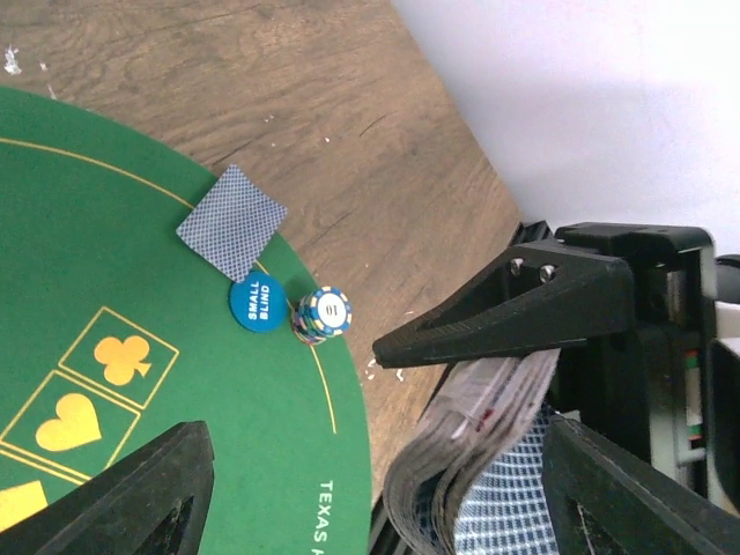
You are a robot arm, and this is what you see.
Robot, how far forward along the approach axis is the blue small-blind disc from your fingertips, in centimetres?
24.1 cm.
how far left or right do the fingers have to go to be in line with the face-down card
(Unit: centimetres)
Left by 11.3 cm.
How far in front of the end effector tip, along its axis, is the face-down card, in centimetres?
27.4 cm.
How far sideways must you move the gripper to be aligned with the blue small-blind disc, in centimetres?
Left by 9.2 cm.
